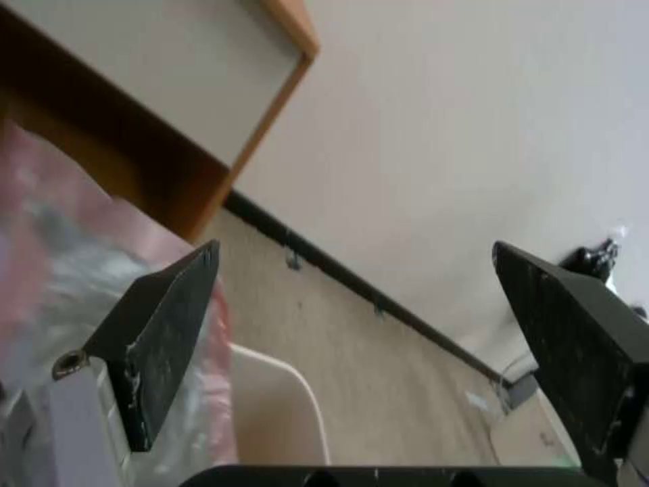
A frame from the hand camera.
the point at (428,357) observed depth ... 1481 millimeters
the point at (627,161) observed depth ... 1166 millimeters
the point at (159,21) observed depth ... 318 millimeters
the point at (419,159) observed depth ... 952 millimeters
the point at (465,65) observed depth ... 815 millimeters
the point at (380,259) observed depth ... 1166 millimeters
